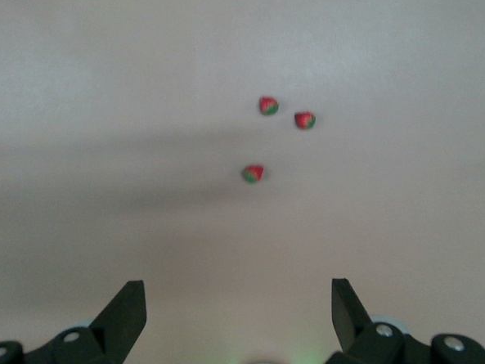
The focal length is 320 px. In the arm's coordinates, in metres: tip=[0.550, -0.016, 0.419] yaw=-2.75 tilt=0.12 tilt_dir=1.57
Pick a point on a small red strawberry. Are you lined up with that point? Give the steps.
Small red strawberry: pixel (305, 119)
Where the gripper would land: (261, 149)
Offset right in the picture ≈ 0.078 m
Offset up in the picture ≈ 0.055 m
Picture right, in the arm's axes = (cos(yaw), sin(yaw)) = (cos(-2.75), sin(-2.75)) = (-0.924, -0.382)
Picture up, in the arm's axes = (-sin(yaw), cos(yaw)) = (0.382, -0.924)
Move = offset right × picture right + offset up × picture up = 0.078 × (-0.924, -0.382) + 0.055 × (0.382, -0.924) = (-0.051, -0.081) m
Goal = tip + move = (0.550, -0.016) + (-0.051, -0.081) = (0.499, -0.097) m
Distance to move = √((-0.051)² + (-0.081)²) = 0.096 m
Lined up (within 0.02 m)? 0.096 ≥ 0.02, so no
